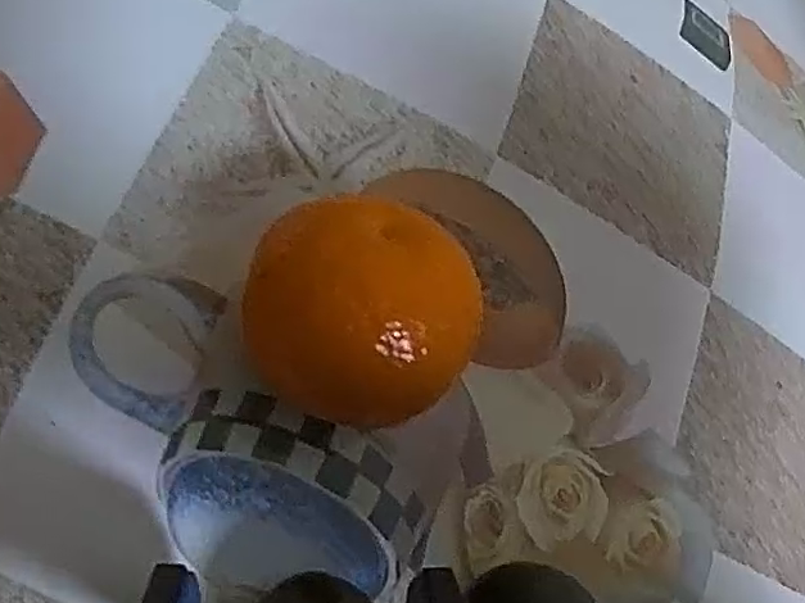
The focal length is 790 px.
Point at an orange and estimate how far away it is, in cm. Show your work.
Location: (362, 295)
Opposite edges: (245, 281), (478, 340)
Size in pixels = √((478 − 245)² + (340 − 281)²) = 240 px
True size ≈ 3.9 cm
Depth = focal length × true size / size in pixels = 790 × 3.9 / 240 = 12.8 cm
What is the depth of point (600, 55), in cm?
18.9
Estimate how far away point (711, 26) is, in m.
0.211
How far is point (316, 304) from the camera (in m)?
0.119
